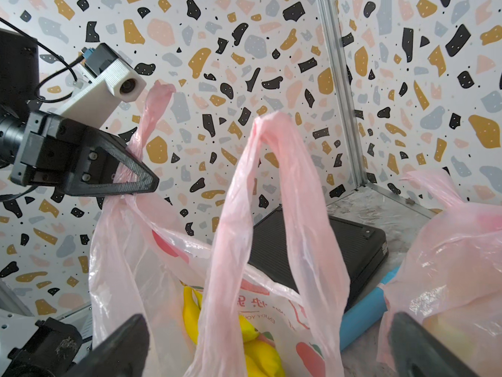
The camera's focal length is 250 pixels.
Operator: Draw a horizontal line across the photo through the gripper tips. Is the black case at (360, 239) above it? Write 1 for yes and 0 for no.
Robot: 1.
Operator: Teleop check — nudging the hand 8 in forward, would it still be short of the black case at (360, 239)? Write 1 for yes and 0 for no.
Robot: 1
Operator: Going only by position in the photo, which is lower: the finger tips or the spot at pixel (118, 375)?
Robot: The spot at pixel (118, 375).
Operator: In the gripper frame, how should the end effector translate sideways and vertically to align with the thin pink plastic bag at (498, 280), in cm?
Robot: Right 20.7 cm and down 8.7 cm.
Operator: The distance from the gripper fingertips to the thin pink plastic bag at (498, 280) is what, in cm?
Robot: Around 24.8 cm.
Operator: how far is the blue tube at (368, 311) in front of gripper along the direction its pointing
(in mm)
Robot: Around 194 mm.
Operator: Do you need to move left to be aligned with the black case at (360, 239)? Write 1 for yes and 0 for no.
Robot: 0
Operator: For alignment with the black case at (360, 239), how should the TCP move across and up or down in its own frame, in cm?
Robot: Right 16.7 cm and down 20.6 cm.
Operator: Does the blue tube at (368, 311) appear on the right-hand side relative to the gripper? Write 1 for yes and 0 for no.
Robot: 1
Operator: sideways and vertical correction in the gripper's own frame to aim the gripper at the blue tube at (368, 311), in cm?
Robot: Right 14.5 cm and down 23.9 cm.
